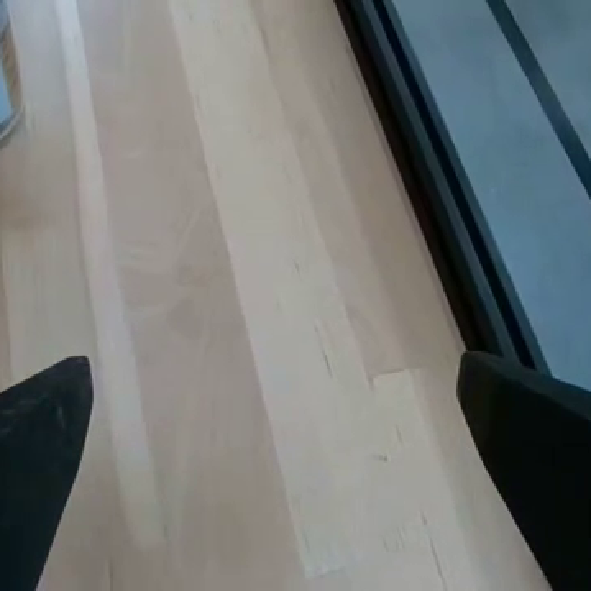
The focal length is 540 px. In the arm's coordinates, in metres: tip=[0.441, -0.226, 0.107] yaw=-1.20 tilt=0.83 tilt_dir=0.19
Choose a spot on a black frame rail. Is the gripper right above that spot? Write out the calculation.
Black frame rail: pixel (467, 247)
Spot straight below the gripper: (192, 464)
Error right in the picture ≈ 0.120 m
Error up in the picture ≈ 0.096 m
Picture right, in the arm's axes = (cos(yaw), sin(yaw)) = (cos(-1.20), sin(-1.20)) = (0.362, -0.932)
Picture up, in the arm's axes = (-sin(yaw), cos(yaw)) = (0.932, 0.362)
Move = error right × picture right + error up × picture up = 0.120 × (0.362, -0.932) + 0.096 × (0.932, 0.362) = (0.133, -0.077) m
Target = tip + move = (0.441, -0.226) + (0.133, -0.077) = (0.574, -0.303) m
Length of the move = √(0.133² + (-0.077)²) = 0.154 m
Lined up (within 0.02 m)? 0.154 ≥ 0.02, so no
